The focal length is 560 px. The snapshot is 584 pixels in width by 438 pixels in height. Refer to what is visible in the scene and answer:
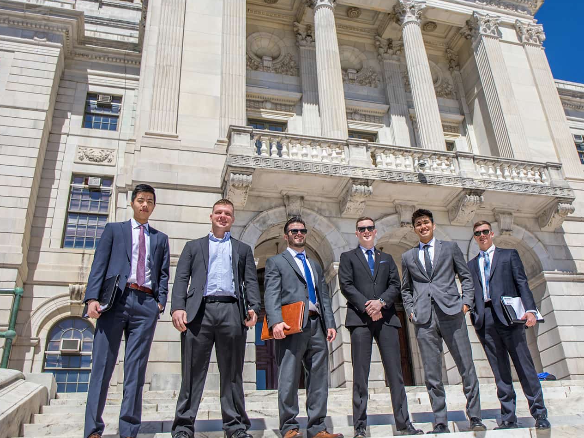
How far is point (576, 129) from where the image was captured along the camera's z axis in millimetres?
25933

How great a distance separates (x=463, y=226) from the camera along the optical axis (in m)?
15.8

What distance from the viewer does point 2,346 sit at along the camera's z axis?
16.4 meters

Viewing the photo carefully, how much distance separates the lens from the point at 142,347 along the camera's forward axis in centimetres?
590

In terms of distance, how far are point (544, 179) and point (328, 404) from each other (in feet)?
36.3

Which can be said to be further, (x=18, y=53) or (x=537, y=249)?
(x=18, y=53)

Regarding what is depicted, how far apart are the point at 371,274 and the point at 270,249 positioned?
1204 centimetres

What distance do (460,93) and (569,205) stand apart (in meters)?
7.67

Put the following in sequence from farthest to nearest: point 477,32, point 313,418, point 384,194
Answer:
point 477,32, point 384,194, point 313,418

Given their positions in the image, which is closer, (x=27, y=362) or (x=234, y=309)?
(x=234, y=309)

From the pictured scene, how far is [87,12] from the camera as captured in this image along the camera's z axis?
26301 millimetres

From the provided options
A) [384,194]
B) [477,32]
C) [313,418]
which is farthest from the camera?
[477,32]

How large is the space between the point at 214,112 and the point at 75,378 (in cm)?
876

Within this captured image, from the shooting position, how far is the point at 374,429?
6322 millimetres

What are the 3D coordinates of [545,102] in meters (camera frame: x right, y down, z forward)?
(8.98, -4.13, 19.00)

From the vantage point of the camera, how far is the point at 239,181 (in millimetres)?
13812

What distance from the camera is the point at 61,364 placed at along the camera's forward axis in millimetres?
17169

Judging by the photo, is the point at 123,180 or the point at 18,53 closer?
the point at 123,180

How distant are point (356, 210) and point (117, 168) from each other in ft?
31.3

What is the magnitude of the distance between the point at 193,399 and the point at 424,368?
2.54 metres

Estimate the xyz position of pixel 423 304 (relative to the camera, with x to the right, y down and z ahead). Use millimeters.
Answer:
(1573, 1024, 6604)

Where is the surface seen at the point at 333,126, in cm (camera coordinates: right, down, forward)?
(124, -273, 1642)

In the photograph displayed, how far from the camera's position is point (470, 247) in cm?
1545
